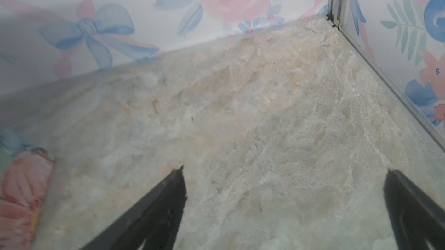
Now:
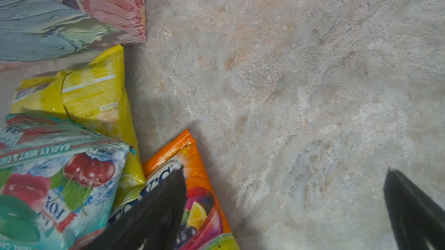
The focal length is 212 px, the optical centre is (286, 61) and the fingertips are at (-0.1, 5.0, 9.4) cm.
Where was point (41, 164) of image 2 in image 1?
out of view
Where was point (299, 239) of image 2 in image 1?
out of view
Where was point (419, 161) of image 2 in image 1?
out of view
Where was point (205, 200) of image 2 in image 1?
out of view
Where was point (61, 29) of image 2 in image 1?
out of view
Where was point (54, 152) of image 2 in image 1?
out of view
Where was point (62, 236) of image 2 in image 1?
out of view
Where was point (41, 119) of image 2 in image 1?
out of view
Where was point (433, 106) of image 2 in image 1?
[321, 223]
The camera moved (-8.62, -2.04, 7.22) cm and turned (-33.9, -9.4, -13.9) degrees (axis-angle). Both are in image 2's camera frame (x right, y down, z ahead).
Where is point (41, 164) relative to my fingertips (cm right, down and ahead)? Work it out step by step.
Match in image 1: out of view, so can't triangulate
Depth ≈ 16.9 cm
Right of the camera ≈ -19.6 cm
Down from the camera ≈ 7.7 cm
Offset = (right, down, depth) - fingertips = (-19.6, 7.7, 16.9) - (-0.1, 5.0, 9.4) = (-19.5, 2.7, 7.5) cm
Between the fingers? no
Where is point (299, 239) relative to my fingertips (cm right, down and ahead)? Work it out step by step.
Match in image 1: out of view, so can't triangulate
Depth ≈ 19.4 cm
Right of the camera ≈ 1.2 cm
Down from the camera ≈ 15.3 cm
Offset = (right, down, depth) - fingertips = (1.2, 15.3, 19.4) - (-0.1, 5.0, 9.4) = (1.3, 10.3, 10.0) cm
Between the fingers? no
